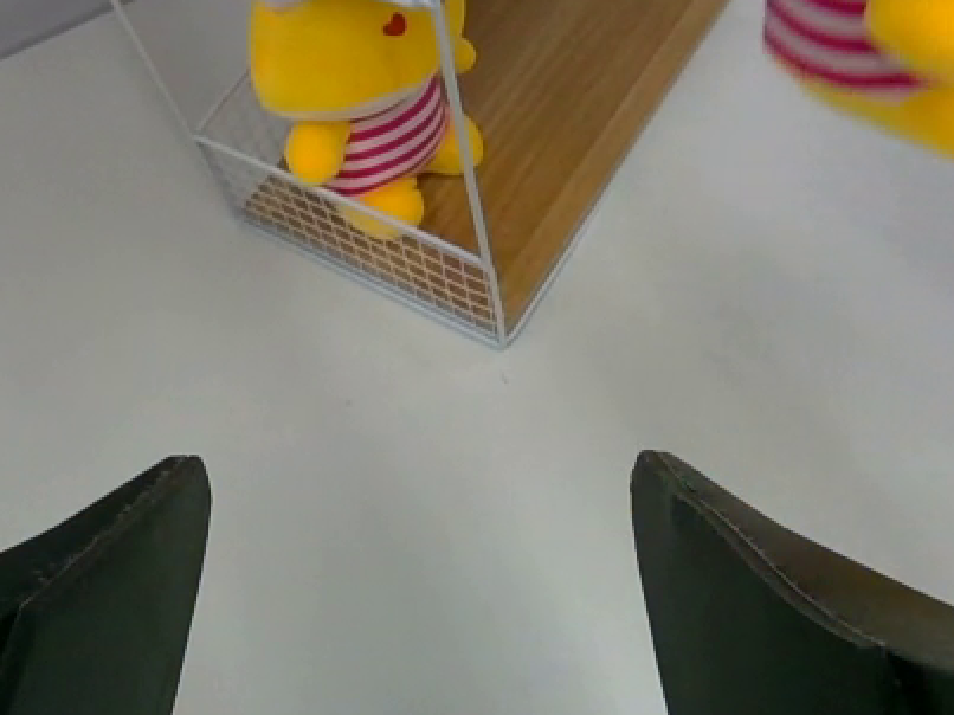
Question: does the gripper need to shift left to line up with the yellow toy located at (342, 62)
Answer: Yep.

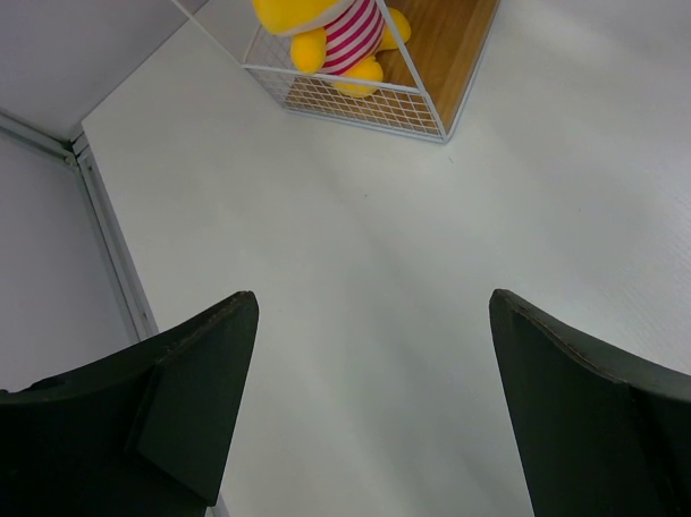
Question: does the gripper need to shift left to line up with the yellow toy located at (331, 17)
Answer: Yep.

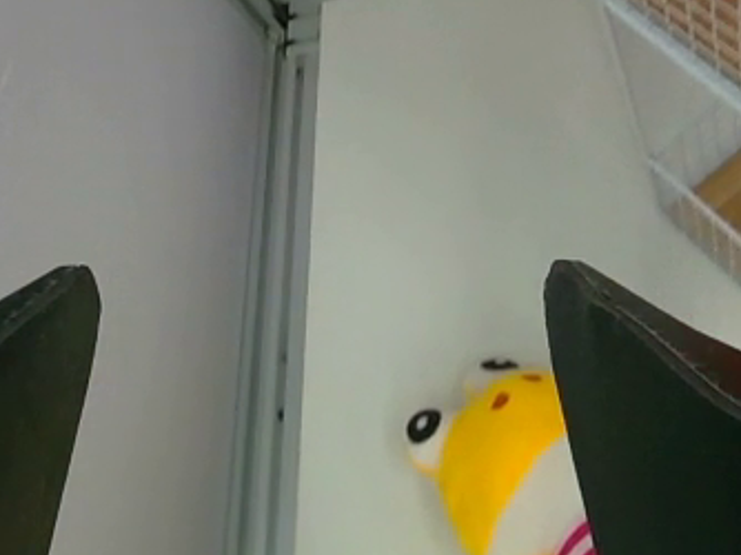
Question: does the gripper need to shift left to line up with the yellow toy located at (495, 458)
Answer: Nope.

